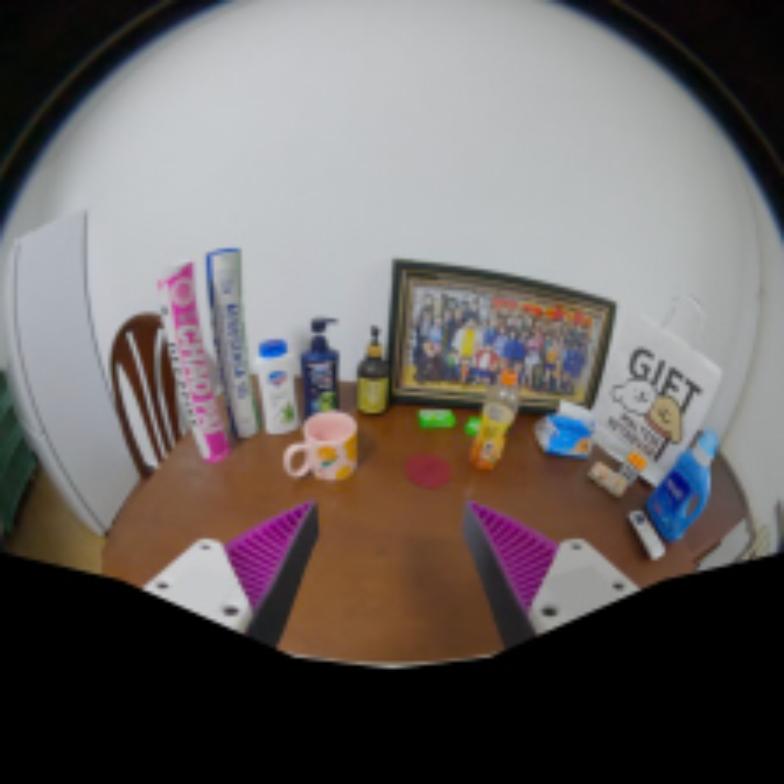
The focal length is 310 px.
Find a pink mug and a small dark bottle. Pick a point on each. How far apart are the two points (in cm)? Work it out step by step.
Pink mug: pixel (323, 432), depth ≈ 58.9 cm
Small dark bottle: pixel (372, 372), depth ≈ 67.8 cm
Difference in the image plane ≈ 15.2 cm
Depth difference = 67.8 - 58.9 = 8.9 cm
Total distance = √(difference in the image plane² + depth difference²) = √(15.2² + 8.9²) = 17.6 cm
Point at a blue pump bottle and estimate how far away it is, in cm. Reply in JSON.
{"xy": [323, 362], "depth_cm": 60.8}
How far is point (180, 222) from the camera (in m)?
0.65
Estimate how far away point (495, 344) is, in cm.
73.9
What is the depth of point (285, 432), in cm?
65.4
